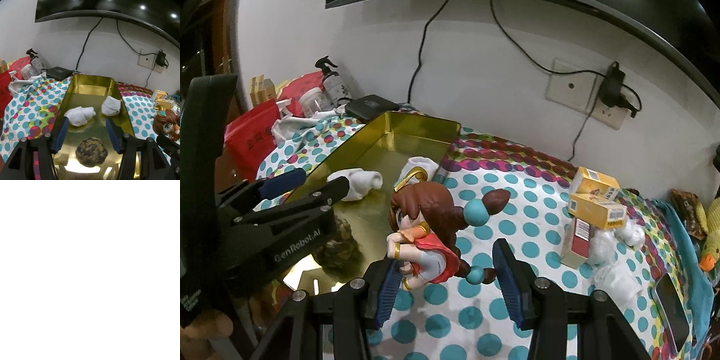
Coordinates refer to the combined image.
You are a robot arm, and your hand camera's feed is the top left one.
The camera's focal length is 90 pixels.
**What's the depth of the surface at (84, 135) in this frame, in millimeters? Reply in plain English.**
The surface at (84, 135) has a depth from the camera of 177 mm.

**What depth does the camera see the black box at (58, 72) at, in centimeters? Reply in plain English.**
The black box at (58, 72) appears at a camera distance of 40 cm.

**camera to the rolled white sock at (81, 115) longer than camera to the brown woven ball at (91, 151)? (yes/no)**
Yes

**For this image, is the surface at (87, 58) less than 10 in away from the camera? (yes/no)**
No

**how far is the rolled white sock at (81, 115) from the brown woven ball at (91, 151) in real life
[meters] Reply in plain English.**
The distance of the brown woven ball at (91, 151) from the rolled white sock at (81, 115) is about 0.09 m.

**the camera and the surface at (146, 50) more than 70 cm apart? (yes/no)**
No

